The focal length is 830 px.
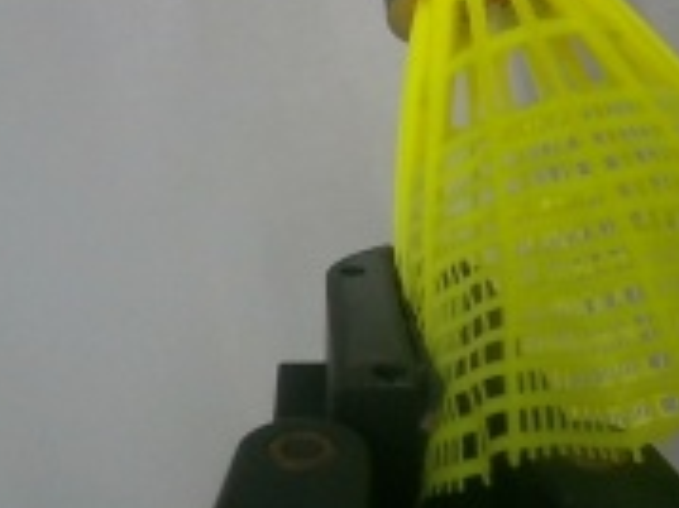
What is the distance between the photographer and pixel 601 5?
0.244ft

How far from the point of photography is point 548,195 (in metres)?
0.074

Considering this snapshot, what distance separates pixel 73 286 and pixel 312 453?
13.4 centimetres

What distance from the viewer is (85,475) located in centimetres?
19.0

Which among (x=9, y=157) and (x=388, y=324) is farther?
(x=9, y=157)

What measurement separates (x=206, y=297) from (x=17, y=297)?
46mm

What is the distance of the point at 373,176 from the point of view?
184 mm

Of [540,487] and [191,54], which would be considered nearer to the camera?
[540,487]

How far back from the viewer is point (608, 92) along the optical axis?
0.073 m

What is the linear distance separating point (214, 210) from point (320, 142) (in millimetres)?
29

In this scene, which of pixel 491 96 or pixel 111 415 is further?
pixel 111 415

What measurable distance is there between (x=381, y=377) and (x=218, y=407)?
0.382ft

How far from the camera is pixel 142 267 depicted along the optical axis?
0.621 ft

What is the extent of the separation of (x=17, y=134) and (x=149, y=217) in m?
0.038

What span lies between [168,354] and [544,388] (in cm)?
12.9

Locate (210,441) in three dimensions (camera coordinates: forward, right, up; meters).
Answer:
(0.187, -0.030, -0.043)

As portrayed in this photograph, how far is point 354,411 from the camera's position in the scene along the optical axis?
7.6cm

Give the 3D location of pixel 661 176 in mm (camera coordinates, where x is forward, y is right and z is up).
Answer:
(72, 28, 7)

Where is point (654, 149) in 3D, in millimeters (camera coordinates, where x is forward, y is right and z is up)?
(72, 27, 9)

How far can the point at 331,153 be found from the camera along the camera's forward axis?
0.185 metres

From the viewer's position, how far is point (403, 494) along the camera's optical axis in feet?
0.253
